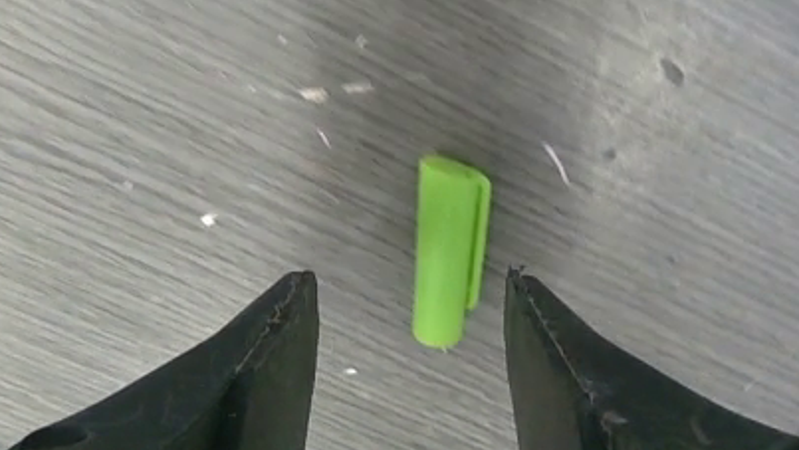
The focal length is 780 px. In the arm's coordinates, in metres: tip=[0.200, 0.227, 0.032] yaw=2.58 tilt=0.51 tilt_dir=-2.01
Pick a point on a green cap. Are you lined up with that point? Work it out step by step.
Green cap: at (455, 193)
Where the gripper would land: (410, 247)
Offset right in the picture ≈ 0.009 m
Offset up in the picture ≈ 0.014 m
Picture right, in the arm's axes = (cos(yaw), sin(yaw)) = (cos(2.58), sin(2.58)) = (-0.846, 0.533)
Picture up, in the arm's axes = (-sin(yaw), cos(yaw)) = (-0.533, -0.846)
Move = offset right × picture right + offset up × picture up = 0.009 × (-0.846, 0.533) + 0.014 × (-0.533, -0.846) = (-0.015, -0.007) m
New position = tip + move = (0.200, 0.227) + (-0.015, -0.007) = (0.185, 0.220) m
Length of the move = √((-0.015)² + (-0.007)²) = 0.017 m
Lined up (within 0.02 m)? 0.017 < 0.02, so yes
